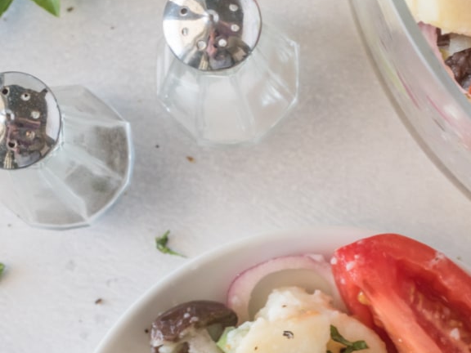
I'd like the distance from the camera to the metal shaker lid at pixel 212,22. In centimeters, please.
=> 45.4 cm from the camera.
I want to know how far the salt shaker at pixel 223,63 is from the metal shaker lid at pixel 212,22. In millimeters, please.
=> approx 13 mm
